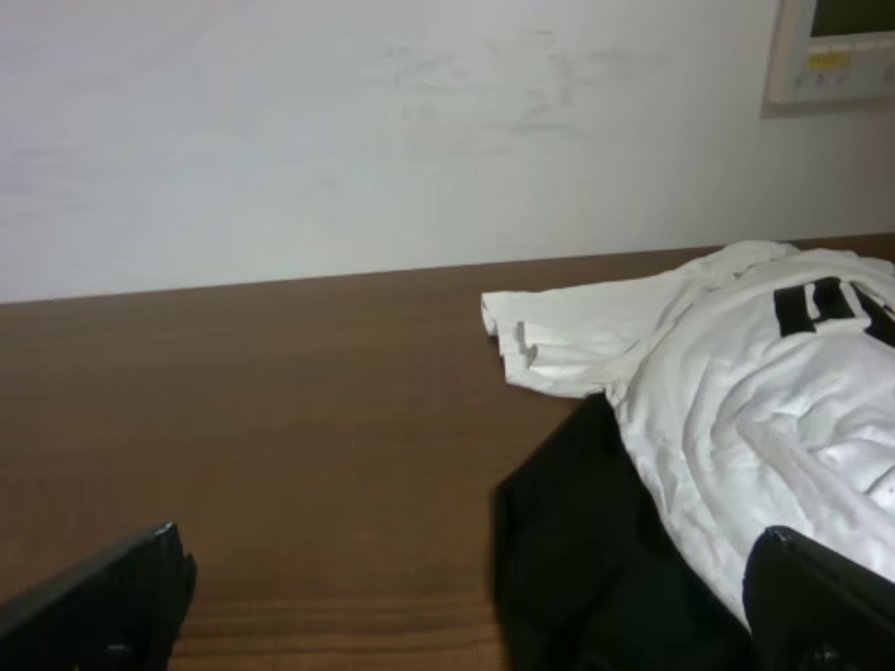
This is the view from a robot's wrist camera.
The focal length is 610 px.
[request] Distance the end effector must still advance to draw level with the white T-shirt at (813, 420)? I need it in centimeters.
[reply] 21.0
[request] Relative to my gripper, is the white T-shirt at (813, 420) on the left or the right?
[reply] right
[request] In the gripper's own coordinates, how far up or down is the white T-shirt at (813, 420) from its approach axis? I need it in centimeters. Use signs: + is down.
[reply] 10.9
